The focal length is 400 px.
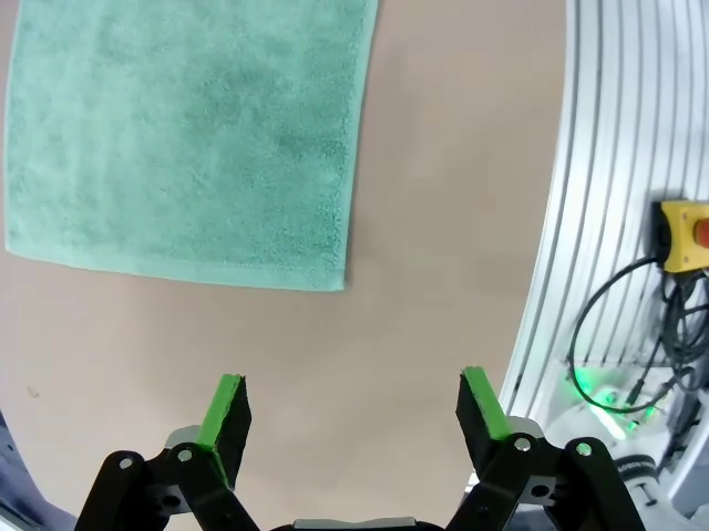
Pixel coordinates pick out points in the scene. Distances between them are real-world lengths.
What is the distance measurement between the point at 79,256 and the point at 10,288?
125 mm

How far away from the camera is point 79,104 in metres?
0.25

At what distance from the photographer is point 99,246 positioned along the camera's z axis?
0.29 m

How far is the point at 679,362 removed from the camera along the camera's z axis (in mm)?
396

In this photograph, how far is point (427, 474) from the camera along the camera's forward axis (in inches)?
13.40

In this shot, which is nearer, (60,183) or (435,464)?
(60,183)

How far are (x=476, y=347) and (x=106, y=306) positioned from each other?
0.31 metres

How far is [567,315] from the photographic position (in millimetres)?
430

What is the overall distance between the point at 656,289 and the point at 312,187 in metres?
0.45

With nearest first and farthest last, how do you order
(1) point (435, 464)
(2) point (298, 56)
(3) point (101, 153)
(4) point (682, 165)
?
(2) point (298, 56)
(3) point (101, 153)
(1) point (435, 464)
(4) point (682, 165)

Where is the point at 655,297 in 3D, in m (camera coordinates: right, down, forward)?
(0.391, 0.030, 0.415)

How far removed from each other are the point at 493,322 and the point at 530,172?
0.11 metres

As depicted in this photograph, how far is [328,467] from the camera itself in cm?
34.4

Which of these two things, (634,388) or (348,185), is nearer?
(348,185)

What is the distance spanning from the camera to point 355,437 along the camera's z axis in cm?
32.9

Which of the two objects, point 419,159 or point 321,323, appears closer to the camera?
point 419,159

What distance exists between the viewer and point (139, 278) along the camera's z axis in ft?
0.96

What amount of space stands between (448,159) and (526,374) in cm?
32.4

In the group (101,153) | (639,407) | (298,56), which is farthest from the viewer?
(639,407)

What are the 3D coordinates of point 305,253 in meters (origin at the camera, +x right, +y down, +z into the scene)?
(-0.033, -0.014, 0.279)

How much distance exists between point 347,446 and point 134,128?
31.4 centimetres

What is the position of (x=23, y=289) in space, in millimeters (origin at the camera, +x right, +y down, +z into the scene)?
(-329, 16, 307)

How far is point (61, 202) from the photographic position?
0.905ft
